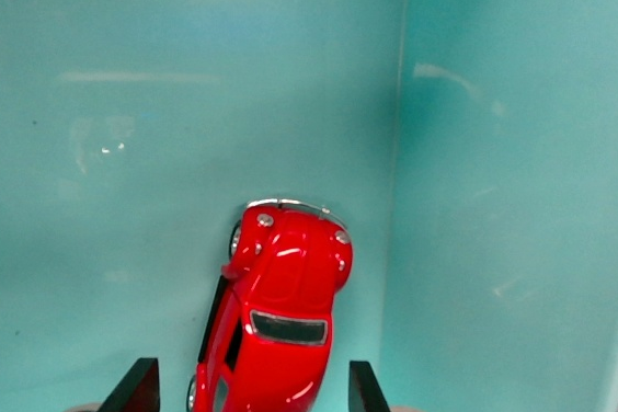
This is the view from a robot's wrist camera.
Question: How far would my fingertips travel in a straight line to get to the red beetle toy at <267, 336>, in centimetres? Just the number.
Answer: 2.0

